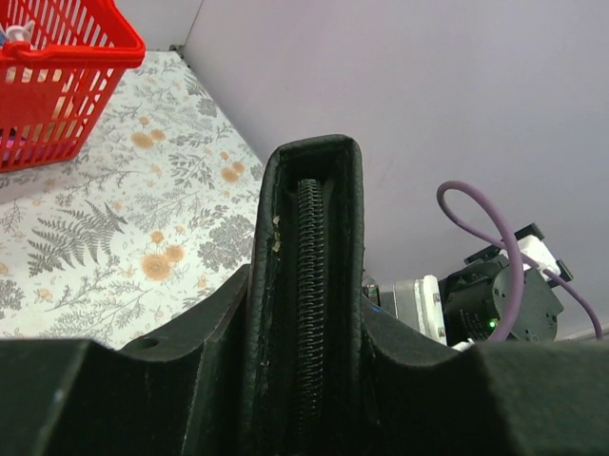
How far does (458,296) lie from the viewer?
28.0 cm

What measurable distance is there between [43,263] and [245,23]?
0.64 meters

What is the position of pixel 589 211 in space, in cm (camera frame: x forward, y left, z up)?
(58.6, -46.5, 3.2)

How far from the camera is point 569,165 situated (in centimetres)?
57.9

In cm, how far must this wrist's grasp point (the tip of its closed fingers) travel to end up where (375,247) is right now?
70.3

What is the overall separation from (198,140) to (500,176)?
0.59 meters

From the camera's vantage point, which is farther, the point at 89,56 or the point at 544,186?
the point at 544,186

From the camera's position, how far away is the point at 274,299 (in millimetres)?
90

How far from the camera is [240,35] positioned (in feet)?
2.75

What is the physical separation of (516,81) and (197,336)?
0.67 meters

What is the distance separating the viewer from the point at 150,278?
22.33 inches

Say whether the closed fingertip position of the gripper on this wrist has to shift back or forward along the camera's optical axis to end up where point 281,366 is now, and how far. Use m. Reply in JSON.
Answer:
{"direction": "back", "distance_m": 0.063}

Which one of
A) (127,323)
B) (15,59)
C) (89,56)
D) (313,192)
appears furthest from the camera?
(127,323)

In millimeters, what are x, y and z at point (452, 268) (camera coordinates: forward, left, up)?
(744, -311, -74)

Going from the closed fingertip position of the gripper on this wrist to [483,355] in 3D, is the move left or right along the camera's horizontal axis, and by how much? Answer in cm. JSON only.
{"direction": "right", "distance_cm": 1.8}

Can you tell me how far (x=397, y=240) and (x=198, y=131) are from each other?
488 millimetres

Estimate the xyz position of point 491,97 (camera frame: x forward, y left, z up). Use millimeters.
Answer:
(603, -317, 219)

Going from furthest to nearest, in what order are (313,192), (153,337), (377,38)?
(377,38)
(313,192)
(153,337)

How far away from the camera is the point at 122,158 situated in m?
0.65

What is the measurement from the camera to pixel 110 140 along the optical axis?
65.8cm

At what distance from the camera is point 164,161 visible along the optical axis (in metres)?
0.70

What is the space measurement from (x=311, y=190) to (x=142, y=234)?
0.56 metres

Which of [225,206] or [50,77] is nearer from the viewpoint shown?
[50,77]

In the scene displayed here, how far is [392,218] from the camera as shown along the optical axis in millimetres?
783

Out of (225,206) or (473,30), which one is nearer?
(473,30)

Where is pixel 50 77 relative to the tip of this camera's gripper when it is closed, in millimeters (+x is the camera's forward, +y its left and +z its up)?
(262, 273, 190)

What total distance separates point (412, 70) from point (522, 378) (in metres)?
0.72
